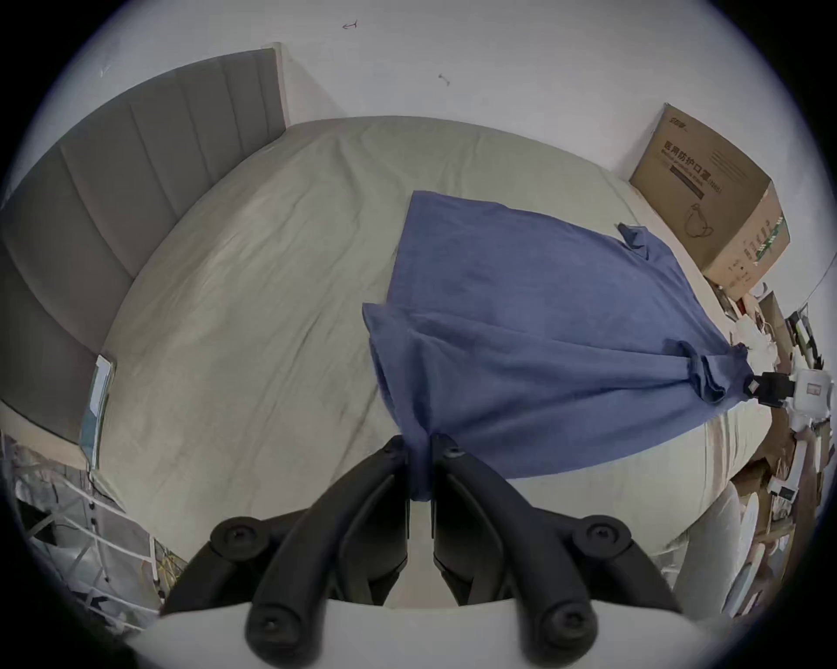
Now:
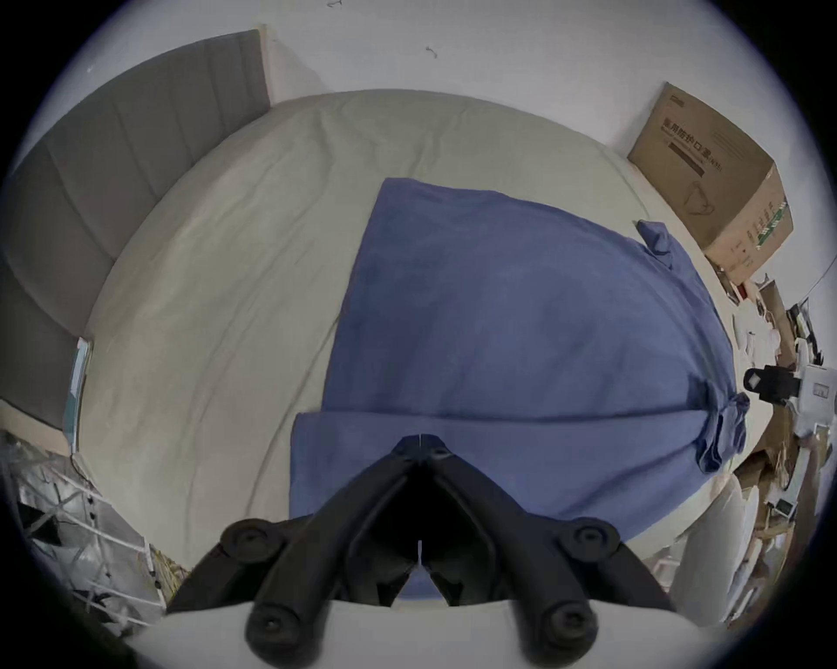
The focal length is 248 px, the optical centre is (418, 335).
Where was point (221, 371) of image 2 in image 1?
[277, 407]
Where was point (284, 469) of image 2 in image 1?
hidden
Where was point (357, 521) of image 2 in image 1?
on the gripper
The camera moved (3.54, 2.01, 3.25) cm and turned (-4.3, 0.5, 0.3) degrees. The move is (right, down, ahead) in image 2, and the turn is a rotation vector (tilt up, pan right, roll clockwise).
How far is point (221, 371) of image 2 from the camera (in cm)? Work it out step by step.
In image 1: (277, 407)
Lens distortion: too large to triangulate
Depth by eye ≈ 15.8 cm
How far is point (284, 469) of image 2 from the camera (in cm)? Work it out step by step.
In image 1: hidden, so can't triangulate
Depth by eye ≈ 13.9 cm
